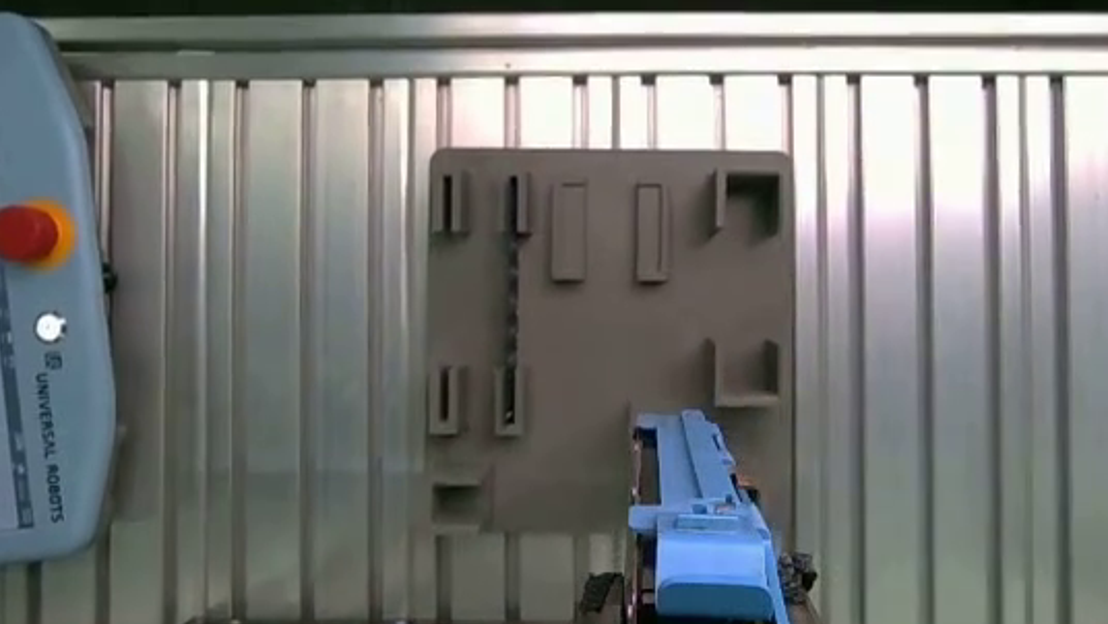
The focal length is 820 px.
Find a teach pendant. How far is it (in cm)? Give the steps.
Pixel: (36, 362)
Opposite edges: (50, 38), (50, 558)
Apparent size = 558 - 38 = 520 px
Real size: about 27.9 cm
Depth = focal length * real size / apparent size = 820 * 27.9 / 520 = 44.0 cm
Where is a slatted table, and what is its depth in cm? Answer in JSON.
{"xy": [1018, 300], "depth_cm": 47.0}
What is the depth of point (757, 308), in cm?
46.2
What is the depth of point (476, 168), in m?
0.461
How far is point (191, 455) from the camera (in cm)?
46.7
